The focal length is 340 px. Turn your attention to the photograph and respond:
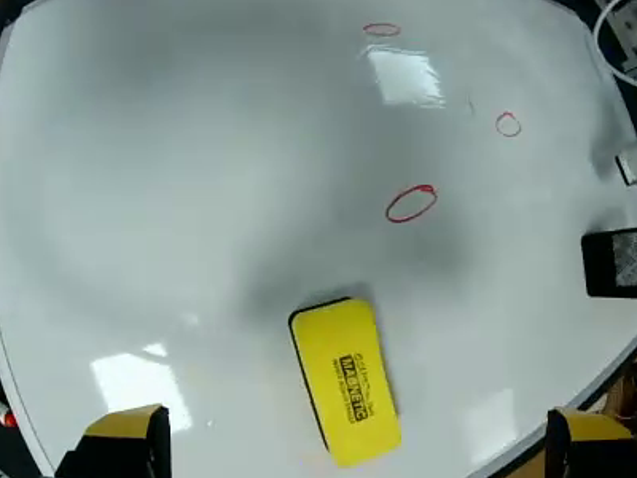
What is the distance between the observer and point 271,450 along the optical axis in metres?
0.198

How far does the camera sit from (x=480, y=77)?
28.3 cm

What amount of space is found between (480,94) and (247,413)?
0.338m

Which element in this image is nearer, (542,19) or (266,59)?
(266,59)

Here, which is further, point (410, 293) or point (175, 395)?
point (410, 293)

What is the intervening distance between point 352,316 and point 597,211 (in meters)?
0.349

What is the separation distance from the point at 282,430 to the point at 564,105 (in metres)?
0.465

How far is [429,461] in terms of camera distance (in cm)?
22.0

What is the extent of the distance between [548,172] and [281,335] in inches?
12.10

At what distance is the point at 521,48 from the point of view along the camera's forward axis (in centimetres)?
31.0

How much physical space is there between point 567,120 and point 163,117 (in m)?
0.431

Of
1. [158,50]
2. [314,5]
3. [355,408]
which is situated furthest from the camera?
[314,5]

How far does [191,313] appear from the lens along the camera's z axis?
0.202m

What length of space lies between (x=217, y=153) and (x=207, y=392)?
0.521ft

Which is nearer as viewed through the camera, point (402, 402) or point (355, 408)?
point (355, 408)

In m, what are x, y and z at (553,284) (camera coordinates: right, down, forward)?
(0.232, 0.041, 0.272)

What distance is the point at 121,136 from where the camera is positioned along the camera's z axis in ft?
0.673

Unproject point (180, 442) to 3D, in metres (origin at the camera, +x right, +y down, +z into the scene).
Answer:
(-0.099, 0.135, 0.186)

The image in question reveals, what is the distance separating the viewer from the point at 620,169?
251 mm

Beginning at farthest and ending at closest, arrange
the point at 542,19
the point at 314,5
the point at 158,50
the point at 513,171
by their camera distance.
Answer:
1. the point at 542,19
2. the point at 513,171
3. the point at 314,5
4. the point at 158,50

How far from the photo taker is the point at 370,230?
235mm

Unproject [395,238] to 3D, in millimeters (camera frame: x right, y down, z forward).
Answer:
(56, -1, 239)

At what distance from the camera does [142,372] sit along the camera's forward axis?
0.188 meters
